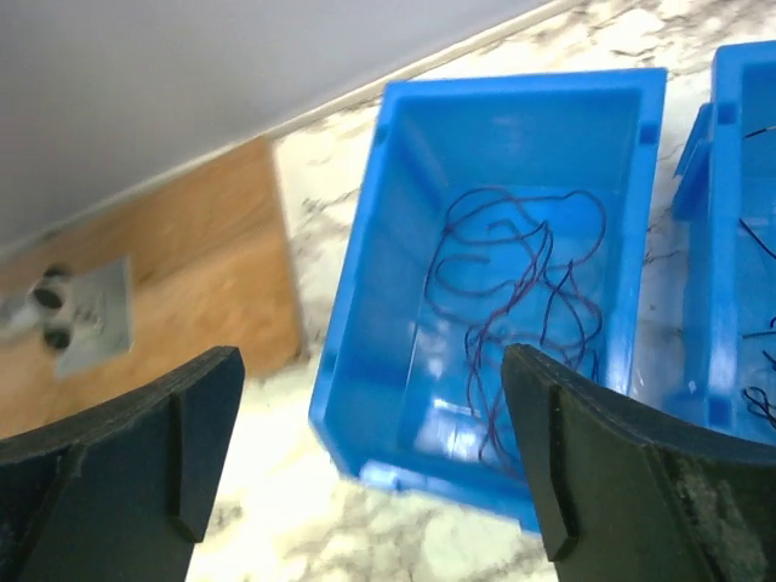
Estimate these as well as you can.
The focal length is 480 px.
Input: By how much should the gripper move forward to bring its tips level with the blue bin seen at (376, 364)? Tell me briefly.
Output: Roughly 0.078 meters ahead of the tips.
